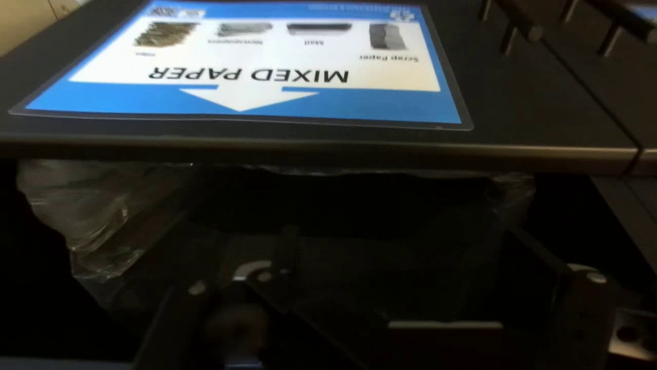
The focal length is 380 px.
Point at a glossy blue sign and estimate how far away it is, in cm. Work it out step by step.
Pixel: (247, 60)
Edges: (89, 54), (446, 65)
Size in pixels = √((446 - 89)² + (65 - 54)²) = 357 px
Physical size ≈ 28.5 cm
Depth = focal length · physical size / size in pixels = 380 · 28.5 / 357 = 30.3 cm
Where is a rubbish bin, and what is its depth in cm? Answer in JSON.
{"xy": [247, 147], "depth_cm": 22.7}
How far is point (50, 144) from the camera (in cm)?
23.0
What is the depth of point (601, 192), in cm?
21.1
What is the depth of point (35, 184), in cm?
27.5
